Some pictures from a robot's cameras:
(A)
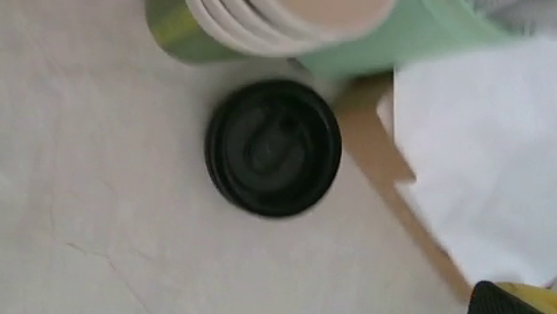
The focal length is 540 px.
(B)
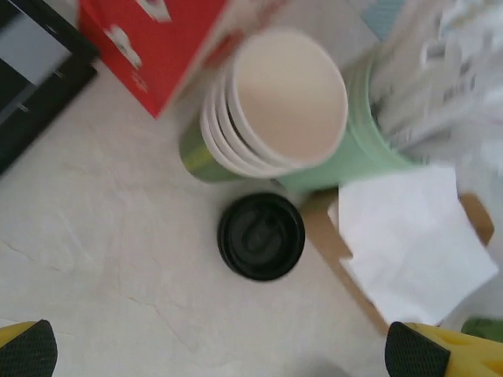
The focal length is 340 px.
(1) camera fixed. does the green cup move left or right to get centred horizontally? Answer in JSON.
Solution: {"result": "left"}
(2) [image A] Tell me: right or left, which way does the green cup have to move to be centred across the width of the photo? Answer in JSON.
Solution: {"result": "left"}
